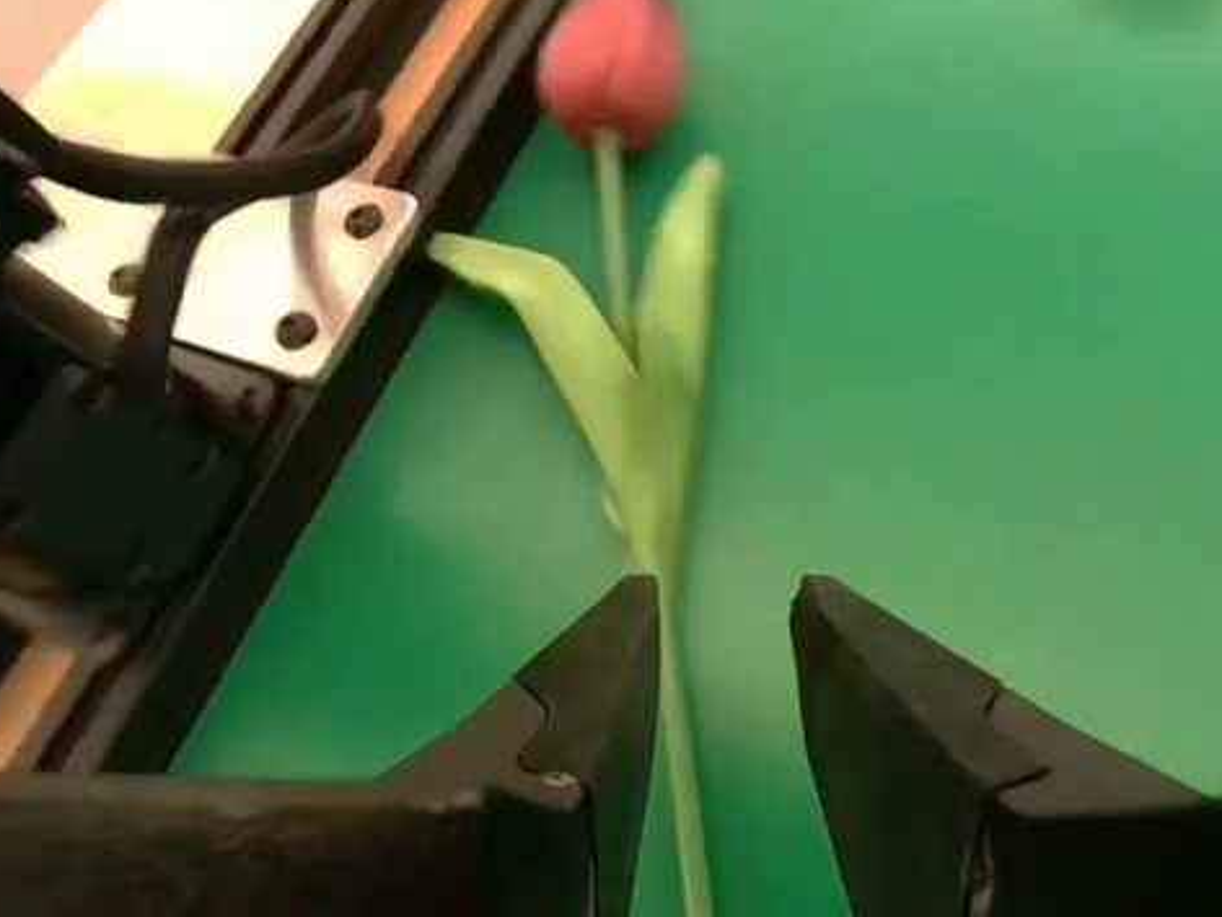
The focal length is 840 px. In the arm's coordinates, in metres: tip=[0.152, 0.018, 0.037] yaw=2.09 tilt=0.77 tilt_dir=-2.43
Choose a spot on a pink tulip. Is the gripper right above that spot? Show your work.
Pink tulip: at (612, 58)
Going straight down, the gripper lands at: (736, 676)
Error right in the picture ≈ -0.023 m
Error up in the picture ≈ 0.148 m
Picture right, in the arm's axes = (cos(yaw), sin(yaw)) = (cos(2.09), sin(2.09)) = (-0.496, 0.868)
Picture up, in the arm's axes = (-sin(yaw), cos(yaw)) = (-0.868, -0.496)
Move = error right * picture right + error up * picture up = -0.023 * (-0.496, 0.868) + 0.148 * (-0.868, -0.496) = (-0.117, -0.093) m
New position = tip + move = (0.152, 0.018) + (-0.117, -0.093) = (0.035, -0.075) m
Length of the move = sqrt((-0.117)^2 + (-0.093)^2) = 0.149 m
Lined up (within 0.02 m)? 0.149 >= 0.02, so no
